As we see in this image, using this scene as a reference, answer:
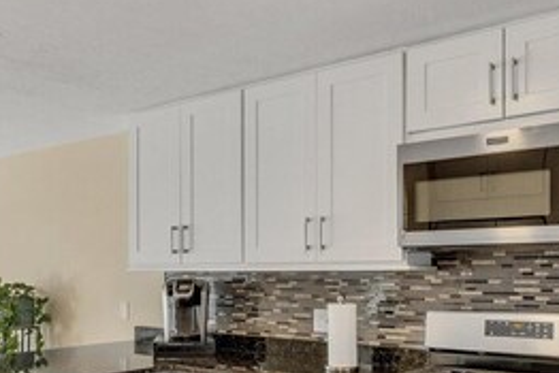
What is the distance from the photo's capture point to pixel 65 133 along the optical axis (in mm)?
4289

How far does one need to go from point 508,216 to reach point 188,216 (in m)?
1.59

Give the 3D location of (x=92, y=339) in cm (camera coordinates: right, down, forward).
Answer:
(-130, 107, 425)

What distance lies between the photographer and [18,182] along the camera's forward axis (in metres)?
4.92

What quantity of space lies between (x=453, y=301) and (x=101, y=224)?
247 centimetres

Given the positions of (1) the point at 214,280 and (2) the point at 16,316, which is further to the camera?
(2) the point at 16,316

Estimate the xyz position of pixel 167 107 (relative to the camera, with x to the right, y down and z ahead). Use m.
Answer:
(-0.62, -0.42, 3.56)

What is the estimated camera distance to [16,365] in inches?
109

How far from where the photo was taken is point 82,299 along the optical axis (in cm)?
435

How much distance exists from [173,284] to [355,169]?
1.20m

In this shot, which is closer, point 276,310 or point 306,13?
point 306,13

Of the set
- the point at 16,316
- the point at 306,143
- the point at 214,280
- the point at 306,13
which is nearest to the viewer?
the point at 306,13

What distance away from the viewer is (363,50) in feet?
9.38

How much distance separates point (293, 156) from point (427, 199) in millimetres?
695

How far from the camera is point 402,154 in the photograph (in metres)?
2.70

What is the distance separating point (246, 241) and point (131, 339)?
1361 millimetres

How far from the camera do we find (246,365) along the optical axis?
9.48 feet

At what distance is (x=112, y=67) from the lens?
2.99 meters

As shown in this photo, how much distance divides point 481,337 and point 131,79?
6.55 ft

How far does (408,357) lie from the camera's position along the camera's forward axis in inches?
115

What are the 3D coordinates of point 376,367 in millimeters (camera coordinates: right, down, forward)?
(432, 827, 2872)

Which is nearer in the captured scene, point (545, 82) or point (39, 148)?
point (545, 82)

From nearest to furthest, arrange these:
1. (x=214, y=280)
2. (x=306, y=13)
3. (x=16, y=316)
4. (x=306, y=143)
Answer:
(x=306, y=13), (x=306, y=143), (x=214, y=280), (x=16, y=316)
